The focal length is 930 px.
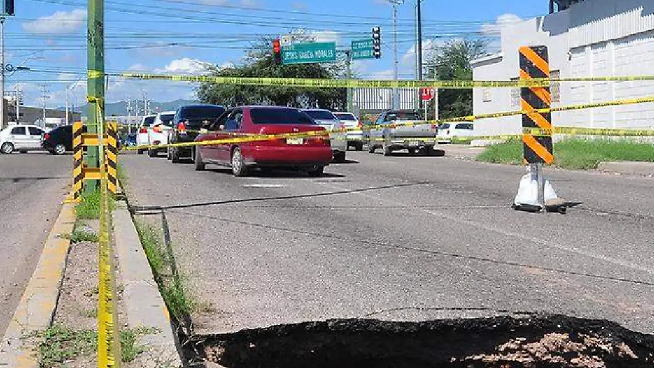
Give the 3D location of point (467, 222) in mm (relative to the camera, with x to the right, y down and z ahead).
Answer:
(1507, 404, 10136)

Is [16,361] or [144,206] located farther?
[144,206]

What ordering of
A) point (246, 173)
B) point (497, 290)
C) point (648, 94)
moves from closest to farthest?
1. point (497, 290)
2. point (246, 173)
3. point (648, 94)

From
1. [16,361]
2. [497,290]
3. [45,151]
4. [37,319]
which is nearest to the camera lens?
[16,361]

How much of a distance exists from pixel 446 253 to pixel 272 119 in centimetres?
1036

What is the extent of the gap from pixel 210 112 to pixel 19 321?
21.6 metres

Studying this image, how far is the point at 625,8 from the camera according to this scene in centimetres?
2780

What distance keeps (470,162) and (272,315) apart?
2114 cm

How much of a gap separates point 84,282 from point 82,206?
13.3 feet

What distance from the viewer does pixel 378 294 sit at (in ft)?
20.3

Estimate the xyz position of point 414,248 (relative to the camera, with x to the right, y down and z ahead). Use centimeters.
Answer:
(76, 56, 826)

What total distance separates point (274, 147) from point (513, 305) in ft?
39.2

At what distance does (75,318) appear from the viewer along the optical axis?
5293 mm

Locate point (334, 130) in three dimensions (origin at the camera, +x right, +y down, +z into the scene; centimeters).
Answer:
(16, -122, 2120)

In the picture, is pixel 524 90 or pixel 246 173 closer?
pixel 524 90

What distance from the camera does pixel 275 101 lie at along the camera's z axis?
67.0 m

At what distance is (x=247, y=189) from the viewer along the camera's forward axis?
1485cm

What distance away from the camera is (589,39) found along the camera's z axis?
30471 millimetres

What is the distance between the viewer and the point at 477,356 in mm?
5414

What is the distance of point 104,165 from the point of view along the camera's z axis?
10.0 m

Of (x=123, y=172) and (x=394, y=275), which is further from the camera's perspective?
(x=123, y=172)

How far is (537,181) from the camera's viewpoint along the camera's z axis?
11027mm

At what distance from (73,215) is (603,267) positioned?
5.71 metres
